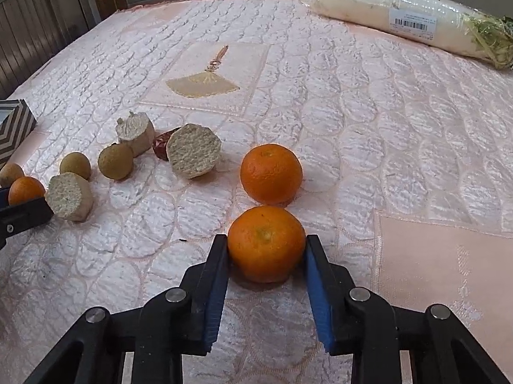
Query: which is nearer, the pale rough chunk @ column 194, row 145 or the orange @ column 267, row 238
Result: The orange
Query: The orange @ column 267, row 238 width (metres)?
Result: About 0.032 metres
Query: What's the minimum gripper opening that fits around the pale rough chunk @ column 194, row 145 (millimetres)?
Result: About 31 millimetres
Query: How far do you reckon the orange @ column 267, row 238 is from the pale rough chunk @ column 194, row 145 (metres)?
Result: About 0.072 metres
